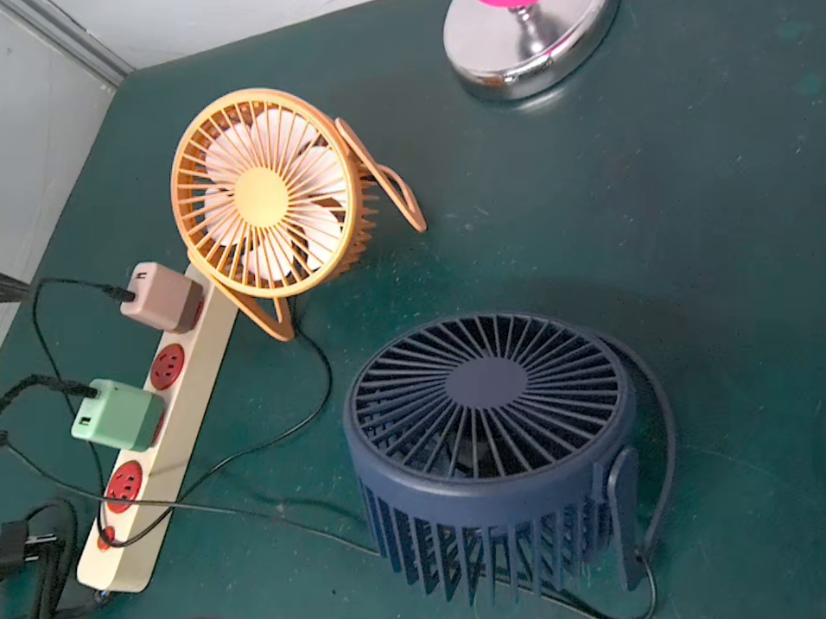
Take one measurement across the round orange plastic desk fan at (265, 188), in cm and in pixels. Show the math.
Actual size ≈ 13.9 cm
Edges: (196, 118), (344, 269)
Size in the image = √((344 − 196)² + (269 − 118)²) = 211 px
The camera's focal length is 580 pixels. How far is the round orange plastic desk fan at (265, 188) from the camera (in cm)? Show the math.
Depth = focal length × actual size ÷ size in the image = 580 × 13.9 ÷ 211 = 38.2 cm
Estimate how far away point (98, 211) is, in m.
0.702
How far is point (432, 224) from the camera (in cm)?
45.2
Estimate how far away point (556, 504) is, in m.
0.221
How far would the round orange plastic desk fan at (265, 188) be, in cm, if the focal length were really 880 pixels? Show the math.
Depth = focal length × actual size ÷ size in the image = 880 × 13.9 ÷ 211 = 58.0 cm
